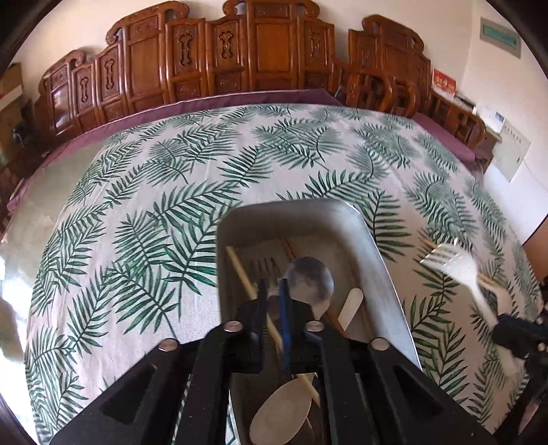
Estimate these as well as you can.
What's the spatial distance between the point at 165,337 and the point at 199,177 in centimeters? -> 21.5
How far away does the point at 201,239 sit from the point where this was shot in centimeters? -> 21.6
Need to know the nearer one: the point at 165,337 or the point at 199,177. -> point at 165,337
